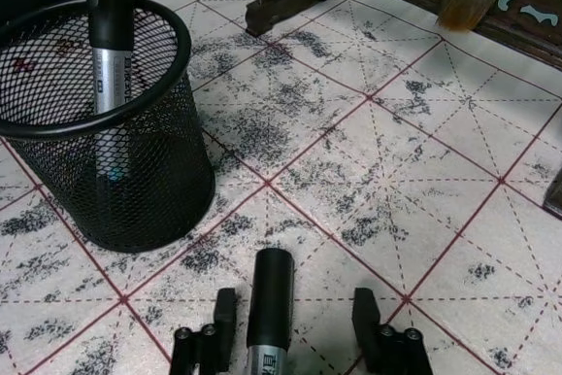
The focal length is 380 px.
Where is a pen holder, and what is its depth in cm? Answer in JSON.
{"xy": [145, 183], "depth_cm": 16.6}
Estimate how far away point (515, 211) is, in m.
0.214
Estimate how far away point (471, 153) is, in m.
0.239
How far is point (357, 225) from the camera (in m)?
0.211
